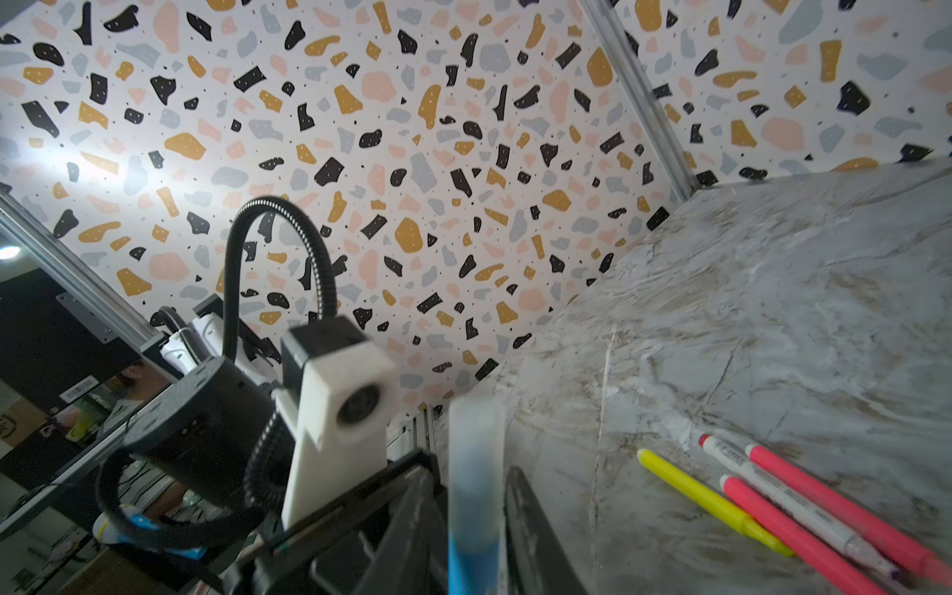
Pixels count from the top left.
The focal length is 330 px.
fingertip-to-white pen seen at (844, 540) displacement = right by 232 mm, down by 130 mm, forward by 55 mm
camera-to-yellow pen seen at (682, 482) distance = 288 mm
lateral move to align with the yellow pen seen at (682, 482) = right by 187 mm
